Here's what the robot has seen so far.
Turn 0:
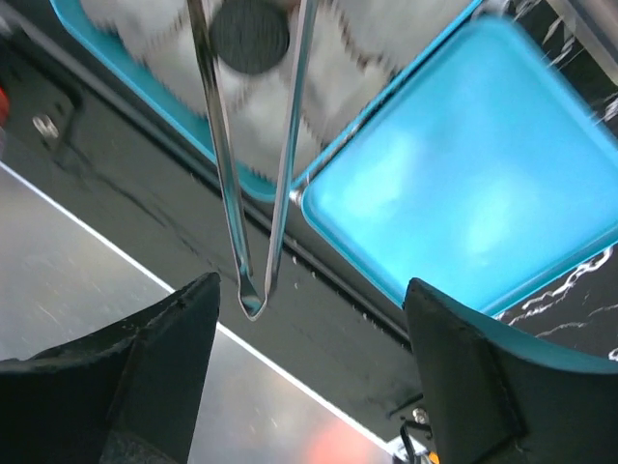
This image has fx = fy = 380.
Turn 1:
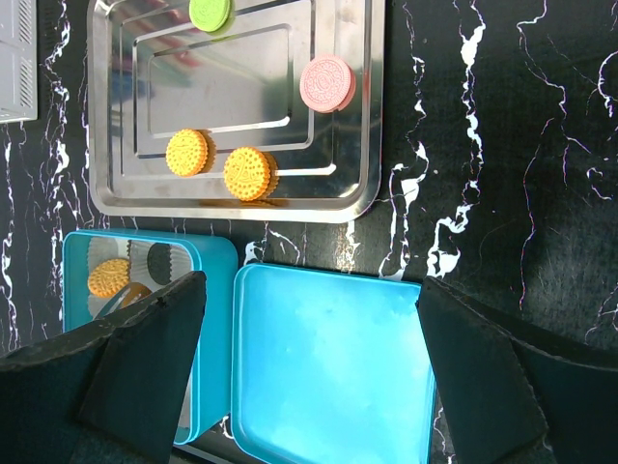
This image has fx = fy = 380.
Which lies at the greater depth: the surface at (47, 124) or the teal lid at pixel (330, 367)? Of the surface at (47, 124) and the teal lid at pixel (330, 367), the more distant from the viewpoint is the surface at (47, 124).
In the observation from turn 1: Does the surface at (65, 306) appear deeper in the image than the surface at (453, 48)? Yes.
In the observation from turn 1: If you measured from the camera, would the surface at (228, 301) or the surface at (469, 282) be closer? Of the surface at (228, 301) and the surface at (469, 282), the lower depth value goes to the surface at (469, 282).
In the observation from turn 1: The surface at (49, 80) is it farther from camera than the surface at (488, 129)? Yes.
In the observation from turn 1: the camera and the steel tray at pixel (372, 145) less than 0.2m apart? No.
